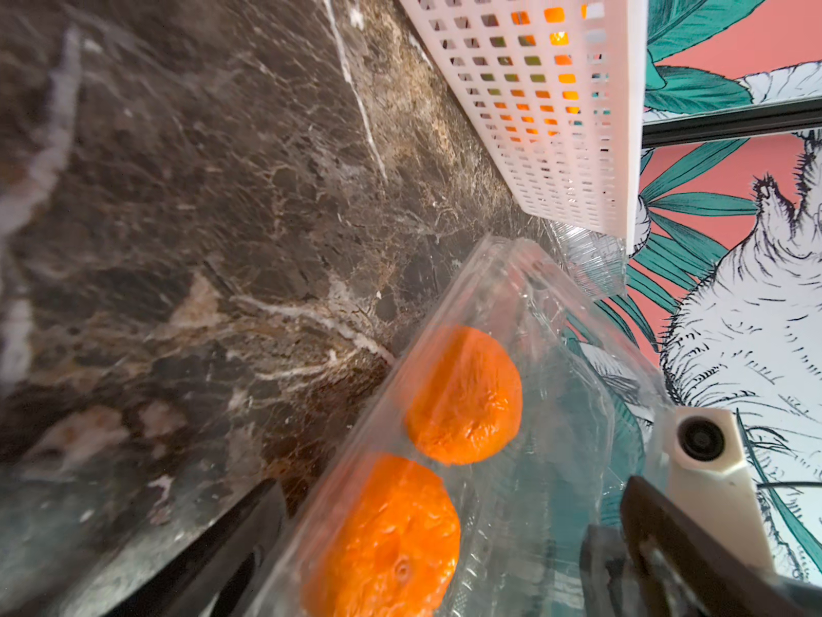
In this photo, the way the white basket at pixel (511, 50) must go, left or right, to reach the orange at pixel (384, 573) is left.
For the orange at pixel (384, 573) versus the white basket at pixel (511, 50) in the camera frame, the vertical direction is down.
